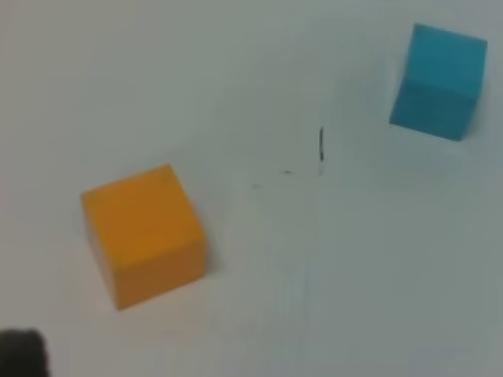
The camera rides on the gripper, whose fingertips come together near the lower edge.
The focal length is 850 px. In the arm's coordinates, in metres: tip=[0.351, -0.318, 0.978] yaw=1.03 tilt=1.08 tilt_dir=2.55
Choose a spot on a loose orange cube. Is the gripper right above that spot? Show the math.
Loose orange cube: at (144, 233)
Going straight down, the gripper lands: below the image
Error right in the image ≈ -0.059 m
Error up in the image ≈ 0.147 m
Image right, in the arm's axes = (cos(yaw), sin(yaw)) = (cos(1.03), sin(1.03)) = (0.515, 0.857)
Image up, in the arm's axes = (-sin(yaw), cos(yaw)) = (-0.857, 0.515)
Move = error right × image right + error up × image up = -0.059 × (0.515, 0.857) + 0.147 × (-0.857, 0.515) = (-0.156, 0.025) m
Goal = tip + move = (0.351, -0.318) + (-0.156, 0.025) = (0.195, -0.293) m
Distance to move = √((-0.156)² + 0.025²) = 0.158 m
Lined up (within 0.02 m)? 0.158 ≥ 0.02, so no
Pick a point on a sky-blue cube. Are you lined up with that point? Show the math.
Sky-blue cube: at (438, 81)
Going straight down, the gripper lands: below the image
Error right in the image ≈ 0.077 m
Error up in the image ≈ 0.249 m
Image right, in the arm's axes = (cos(yaw), sin(yaw)) = (cos(1.03), sin(1.03)) = (0.515, 0.857)
Image up, in the arm's axes = (-sin(yaw), cos(yaw)) = (-0.857, 0.515)
Move = error right × image right + error up × image up = 0.077 × (0.515, 0.857) + 0.249 × (-0.857, 0.515) = (-0.174, 0.194) m
Goal = tip + move = (0.351, -0.318) + (-0.174, 0.194) = (0.177, -0.124) m
Distance to move = √((-0.174)² + 0.194²) = 0.261 m
Lined up (within 0.02 m)? 0.261 ≥ 0.02, so no
